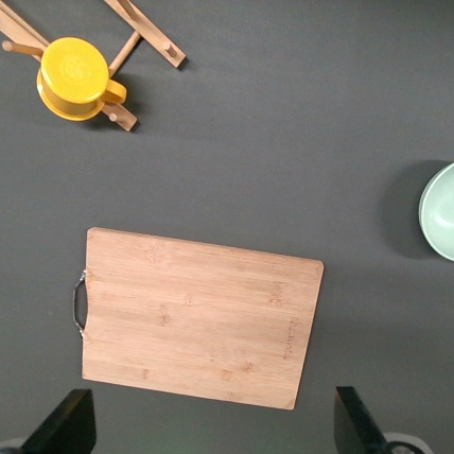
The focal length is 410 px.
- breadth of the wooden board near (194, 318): 32.3 cm
